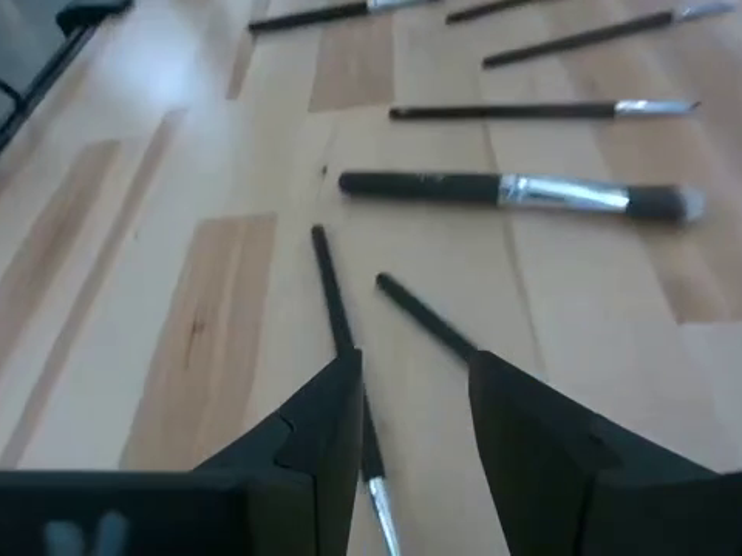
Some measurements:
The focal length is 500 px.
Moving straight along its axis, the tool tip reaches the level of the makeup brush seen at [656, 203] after 8.1 cm.
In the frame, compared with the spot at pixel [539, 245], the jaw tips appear lower.
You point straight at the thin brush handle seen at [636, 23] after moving 13.2 cm right and 9.1 cm up.
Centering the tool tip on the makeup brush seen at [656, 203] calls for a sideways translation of 9.2 cm right.
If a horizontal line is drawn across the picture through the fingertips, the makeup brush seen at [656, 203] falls above it.
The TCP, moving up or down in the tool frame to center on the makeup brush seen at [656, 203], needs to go 1.9 cm up.
